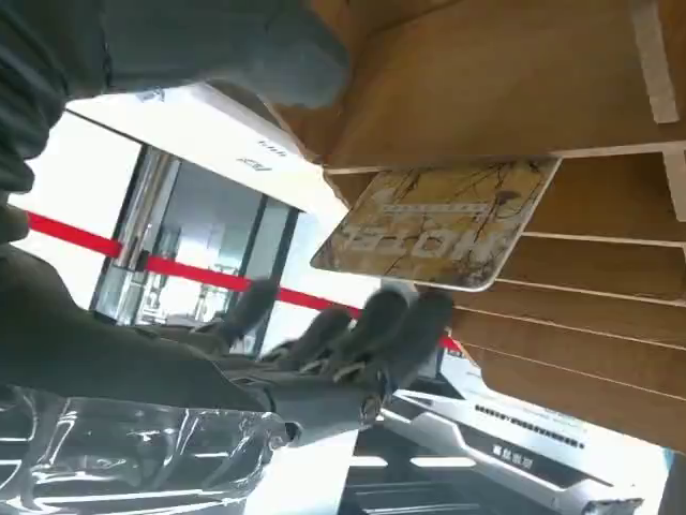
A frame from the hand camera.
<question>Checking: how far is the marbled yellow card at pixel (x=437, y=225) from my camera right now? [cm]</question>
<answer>9.7 centimeters.</answer>
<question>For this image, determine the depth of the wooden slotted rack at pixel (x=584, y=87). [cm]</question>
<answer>8.9 centimeters.</answer>
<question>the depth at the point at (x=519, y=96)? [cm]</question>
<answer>9.9 centimeters.</answer>
